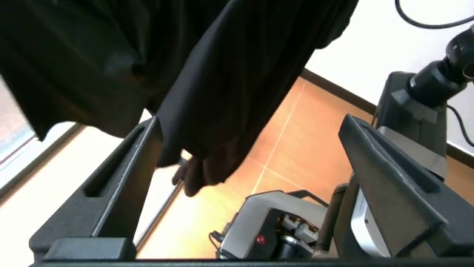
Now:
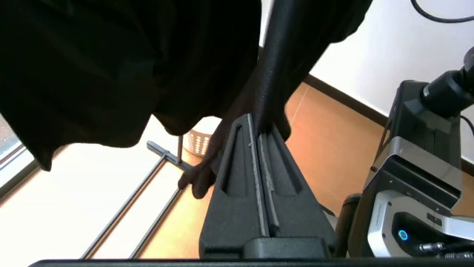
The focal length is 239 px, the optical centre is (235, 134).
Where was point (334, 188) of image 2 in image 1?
[332, 181]
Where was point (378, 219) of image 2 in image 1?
[361, 205]
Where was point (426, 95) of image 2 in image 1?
[412, 85]
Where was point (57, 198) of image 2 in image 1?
[59, 194]
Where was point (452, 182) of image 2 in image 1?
[437, 171]
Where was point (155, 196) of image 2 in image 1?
[154, 191]
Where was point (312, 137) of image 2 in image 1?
[310, 132]
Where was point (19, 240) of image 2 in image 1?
[24, 235]
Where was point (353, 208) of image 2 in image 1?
[341, 196]
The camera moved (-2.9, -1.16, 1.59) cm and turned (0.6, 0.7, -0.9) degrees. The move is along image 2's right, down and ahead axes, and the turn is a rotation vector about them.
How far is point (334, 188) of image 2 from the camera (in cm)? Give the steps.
Match in image 1: (332, 181)
Lens distortion: small
Corrected for the turn = (332, 181) rotated by (-0.6, -0.7, 0.9) degrees = (328, 185)
Shift in x = 328 - 334 = -6 px, too small to triangulate
Estimated depth ~ 144.2 cm
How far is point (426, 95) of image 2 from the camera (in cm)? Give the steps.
Match in image 1: (412, 85)
Lens distortion: small
Corrected for the turn = (412, 85) rotated by (-0.6, -0.7, 0.9) degrees = (408, 91)
Shift in x = 408 - 426 = -18 px
Pixels from centre = 408 - 235 = 173 px
Depth = (focal length * move right - pixels from centre * move ahead) / shift = (239 * (-2.9) - 173 * 1.59) / (-18) = (-693.1 - 275.07) / (-18) = -968.17 / (-18) = 53.8 cm
